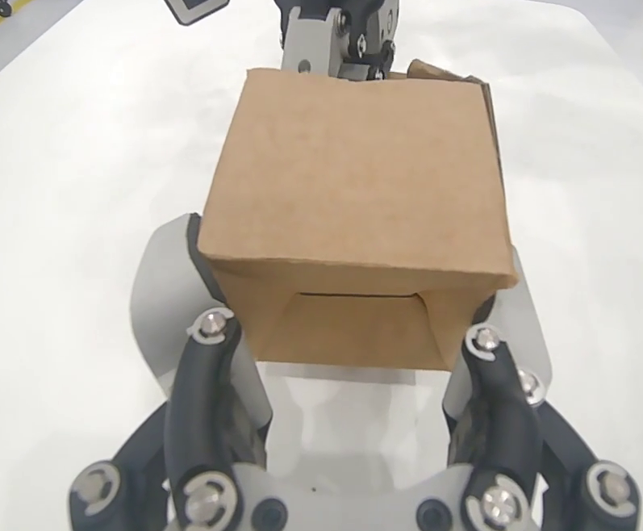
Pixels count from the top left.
How far back from the lens is the point at (375, 356)?
Answer:
About 5.3in
Given 20in, is the point at (13, 203) nearer the camera than that? (yes/no)
Answer:
Yes
Order the point at (604, 298) and the point at (463, 374) by distance to the camera: which is closest?
Answer:
The point at (463, 374)
Give me the depth of the point at (237, 112).
Answer:
About 4.8in
Quick one: the point at (544, 0) nearer the lens than the point at (90, 98)? (yes/no)
Answer:
No
